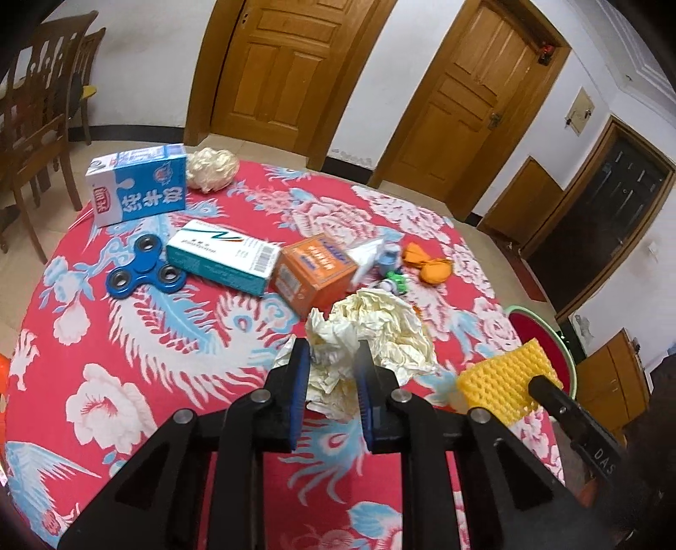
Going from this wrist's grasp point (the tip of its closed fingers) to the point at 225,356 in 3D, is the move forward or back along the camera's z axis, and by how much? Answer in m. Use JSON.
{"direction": "forward", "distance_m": 0.034}

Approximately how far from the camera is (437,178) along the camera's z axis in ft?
6.574

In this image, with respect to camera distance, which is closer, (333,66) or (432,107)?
(333,66)

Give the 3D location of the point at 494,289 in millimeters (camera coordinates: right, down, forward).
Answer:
(1096, 62, 1546)

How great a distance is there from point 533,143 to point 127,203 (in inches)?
97.31

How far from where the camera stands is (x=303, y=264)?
0.184 meters

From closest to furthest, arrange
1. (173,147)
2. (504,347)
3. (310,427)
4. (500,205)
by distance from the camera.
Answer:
(310,427), (173,147), (504,347), (500,205)

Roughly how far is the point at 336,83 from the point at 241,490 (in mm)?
1817

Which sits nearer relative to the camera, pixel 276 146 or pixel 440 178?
pixel 276 146

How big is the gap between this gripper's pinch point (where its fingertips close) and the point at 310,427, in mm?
68

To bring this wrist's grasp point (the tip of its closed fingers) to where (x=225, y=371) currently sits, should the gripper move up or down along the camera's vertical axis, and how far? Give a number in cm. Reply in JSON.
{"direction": "down", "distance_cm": 2.7}

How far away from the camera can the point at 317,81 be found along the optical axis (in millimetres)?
1341

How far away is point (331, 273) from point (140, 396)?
161mm

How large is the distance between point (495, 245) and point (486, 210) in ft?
1.148

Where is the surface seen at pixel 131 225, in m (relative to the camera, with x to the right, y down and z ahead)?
(-0.206, -0.055, 0.198)

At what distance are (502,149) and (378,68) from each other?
117.8cm

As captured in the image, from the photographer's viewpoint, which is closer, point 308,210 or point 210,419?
point 210,419

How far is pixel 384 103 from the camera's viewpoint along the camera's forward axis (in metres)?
1.322

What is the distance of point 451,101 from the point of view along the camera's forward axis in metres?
1.463

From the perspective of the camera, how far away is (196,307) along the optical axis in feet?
0.585

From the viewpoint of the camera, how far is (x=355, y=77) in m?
1.185

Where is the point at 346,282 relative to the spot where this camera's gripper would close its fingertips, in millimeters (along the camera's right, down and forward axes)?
(9, -33, 78)

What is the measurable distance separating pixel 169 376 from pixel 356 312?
13.0 cm

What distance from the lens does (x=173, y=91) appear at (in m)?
1.064

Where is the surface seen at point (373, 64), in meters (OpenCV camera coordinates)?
(0.223, -1.259, 1.118)

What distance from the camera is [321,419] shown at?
159mm

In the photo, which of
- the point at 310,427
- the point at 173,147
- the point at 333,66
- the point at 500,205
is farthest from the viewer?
the point at 500,205
